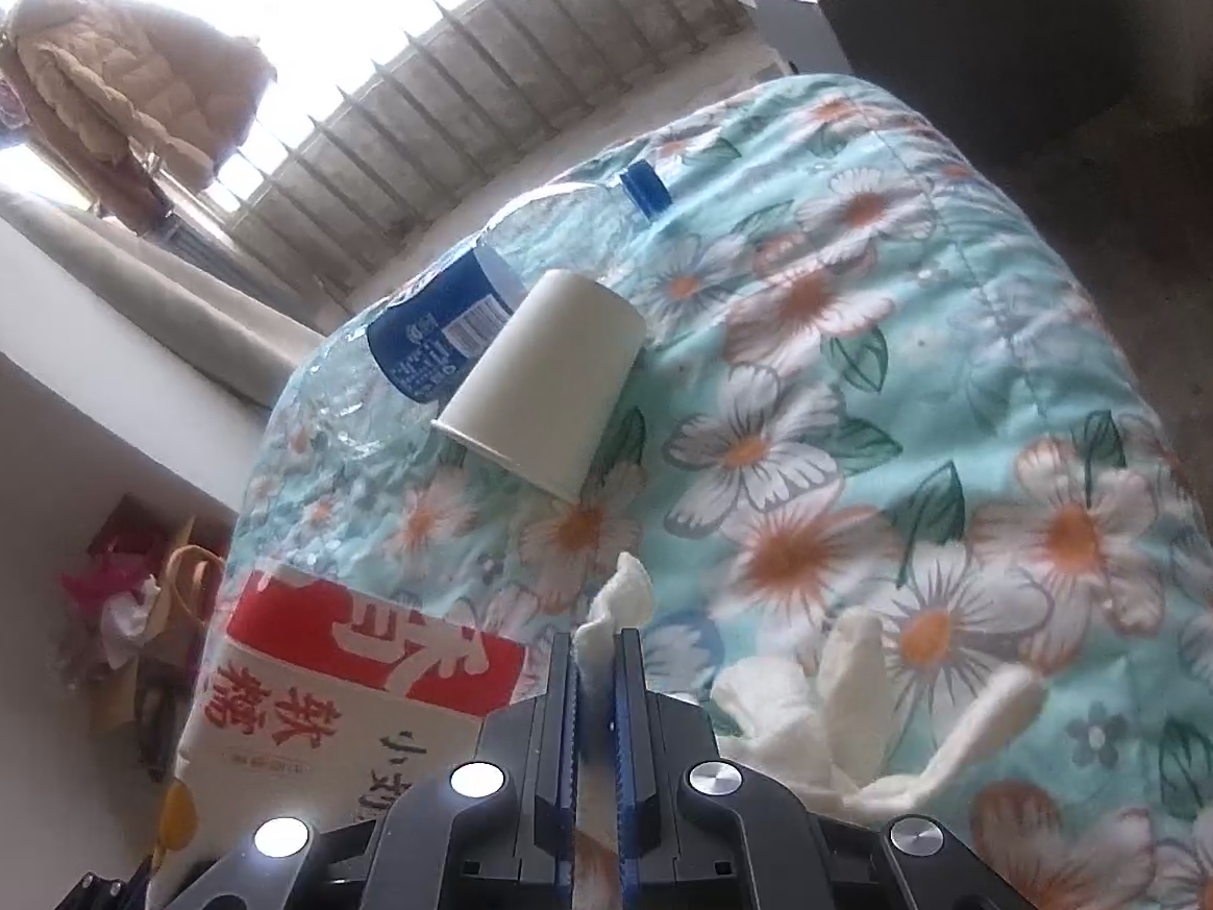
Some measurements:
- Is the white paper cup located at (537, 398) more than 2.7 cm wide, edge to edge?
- yep
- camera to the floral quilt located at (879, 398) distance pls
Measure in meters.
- around 0.197 m
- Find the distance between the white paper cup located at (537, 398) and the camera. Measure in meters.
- around 0.239 m
